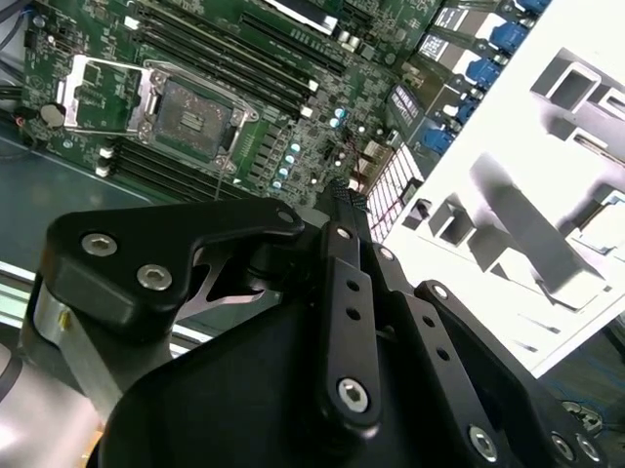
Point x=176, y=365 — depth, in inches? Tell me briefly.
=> Roughly 2.5 inches.
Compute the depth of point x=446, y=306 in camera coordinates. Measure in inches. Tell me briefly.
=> The depth is 4.3 inches.
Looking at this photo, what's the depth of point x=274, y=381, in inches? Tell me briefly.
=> It's about 2.6 inches away.
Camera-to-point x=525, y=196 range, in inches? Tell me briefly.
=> 14.3 inches from the camera.
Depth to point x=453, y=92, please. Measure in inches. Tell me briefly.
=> Its depth is about 8.6 inches.
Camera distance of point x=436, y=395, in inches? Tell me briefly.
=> Maybe 2.8 inches.
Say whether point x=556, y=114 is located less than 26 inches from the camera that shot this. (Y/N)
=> Y
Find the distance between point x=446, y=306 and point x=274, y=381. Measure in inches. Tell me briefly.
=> Close to 2.4 inches.
